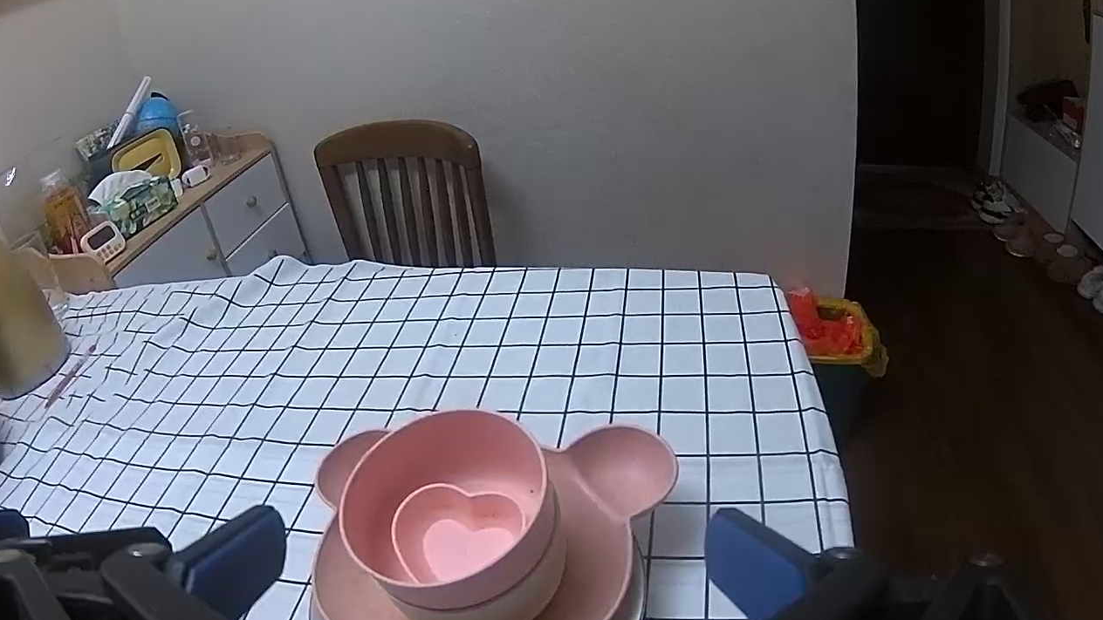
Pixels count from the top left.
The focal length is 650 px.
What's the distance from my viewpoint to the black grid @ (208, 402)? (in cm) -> 63.6 centimeters
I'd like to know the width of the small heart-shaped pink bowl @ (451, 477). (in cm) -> 11.3 centimeters
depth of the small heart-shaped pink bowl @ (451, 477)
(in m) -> 0.376 meters
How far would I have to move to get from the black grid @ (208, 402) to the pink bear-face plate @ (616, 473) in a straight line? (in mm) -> 444 millimeters
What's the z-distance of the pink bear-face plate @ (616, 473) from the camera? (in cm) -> 40.7 centimeters
